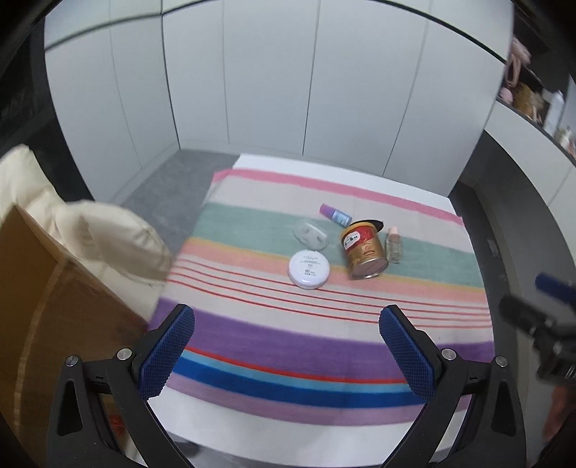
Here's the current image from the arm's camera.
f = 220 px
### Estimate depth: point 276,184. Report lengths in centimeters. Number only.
42.2

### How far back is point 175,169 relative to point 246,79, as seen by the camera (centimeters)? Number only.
32.1

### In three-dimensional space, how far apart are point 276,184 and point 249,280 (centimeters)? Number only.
21.1

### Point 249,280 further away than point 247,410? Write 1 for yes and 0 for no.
1

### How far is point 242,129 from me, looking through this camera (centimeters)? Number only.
114.6

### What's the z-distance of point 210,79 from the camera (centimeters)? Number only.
91.8

